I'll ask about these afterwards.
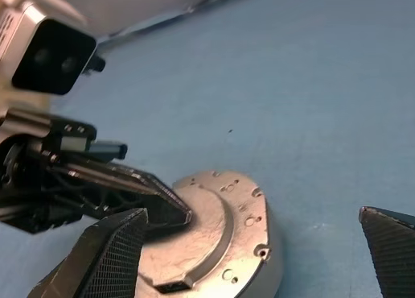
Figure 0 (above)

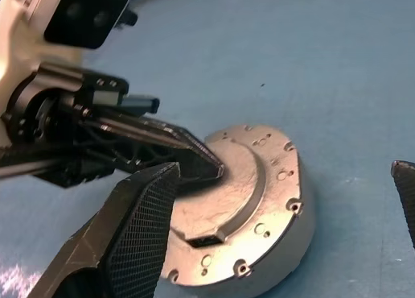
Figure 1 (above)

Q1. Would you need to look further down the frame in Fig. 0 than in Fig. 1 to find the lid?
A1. Yes

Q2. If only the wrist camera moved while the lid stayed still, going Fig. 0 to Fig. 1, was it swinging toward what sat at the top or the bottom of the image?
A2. The bottom

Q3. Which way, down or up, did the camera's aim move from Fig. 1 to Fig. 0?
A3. Up

